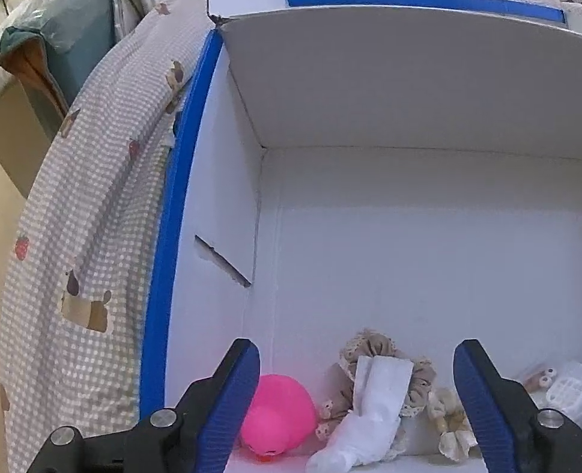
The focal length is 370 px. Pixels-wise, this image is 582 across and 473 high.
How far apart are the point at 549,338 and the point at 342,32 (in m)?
0.230

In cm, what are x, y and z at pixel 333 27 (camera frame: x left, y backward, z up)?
(-1.8, -17.2, 11.0)

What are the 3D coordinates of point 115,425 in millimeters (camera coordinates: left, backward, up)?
(130, -216, -129)

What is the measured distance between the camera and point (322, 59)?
194mm

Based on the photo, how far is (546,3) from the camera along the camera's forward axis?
1.744 feet

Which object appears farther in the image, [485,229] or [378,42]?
[485,229]

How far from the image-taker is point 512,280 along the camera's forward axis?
0.214m

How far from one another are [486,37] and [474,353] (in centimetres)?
16.7

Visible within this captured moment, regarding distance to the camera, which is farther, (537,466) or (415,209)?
(415,209)

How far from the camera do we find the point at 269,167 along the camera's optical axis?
27.8 cm

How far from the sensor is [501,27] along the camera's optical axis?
0.150 meters

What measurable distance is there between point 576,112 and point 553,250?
10.3 centimetres

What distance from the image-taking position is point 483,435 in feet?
0.233

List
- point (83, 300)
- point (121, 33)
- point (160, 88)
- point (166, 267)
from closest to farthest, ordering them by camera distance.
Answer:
point (166, 267)
point (83, 300)
point (160, 88)
point (121, 33)

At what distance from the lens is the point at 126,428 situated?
0.214 meters

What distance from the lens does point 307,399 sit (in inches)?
7.92

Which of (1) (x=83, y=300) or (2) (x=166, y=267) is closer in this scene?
(2) (x=166, y=267)

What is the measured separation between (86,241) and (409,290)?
27.1cm

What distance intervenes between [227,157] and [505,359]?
21.0 centimetres

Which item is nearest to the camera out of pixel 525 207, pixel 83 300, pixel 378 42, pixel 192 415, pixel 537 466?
pixel 537 466

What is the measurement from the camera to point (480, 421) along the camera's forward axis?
0.075m

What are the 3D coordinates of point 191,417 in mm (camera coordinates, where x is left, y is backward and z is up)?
(25, -79, -42)

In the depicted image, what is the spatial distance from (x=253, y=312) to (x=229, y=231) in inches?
2.49
